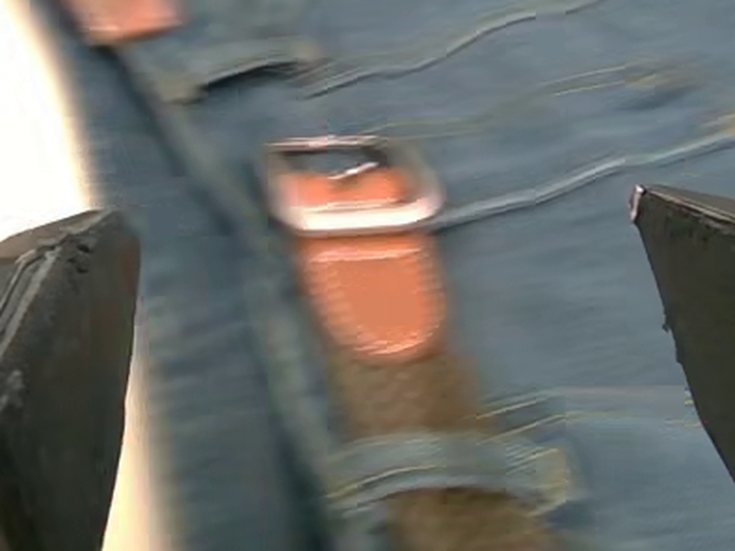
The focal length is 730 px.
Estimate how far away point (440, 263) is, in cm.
19.0
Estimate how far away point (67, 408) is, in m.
0.071
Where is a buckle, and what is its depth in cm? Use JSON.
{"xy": [320, 220], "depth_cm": 18.1}
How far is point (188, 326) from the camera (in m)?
0.170
